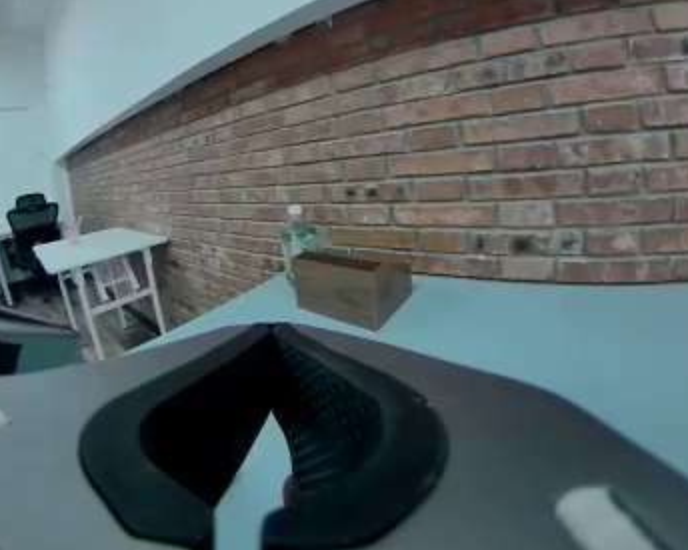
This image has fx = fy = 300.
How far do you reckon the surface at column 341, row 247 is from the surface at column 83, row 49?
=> Just about 213.0 centimeters.
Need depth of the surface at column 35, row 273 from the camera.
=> Estimated at 215.7 centimeters.
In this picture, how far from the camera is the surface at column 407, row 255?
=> Depth: 76.1 centimeters.
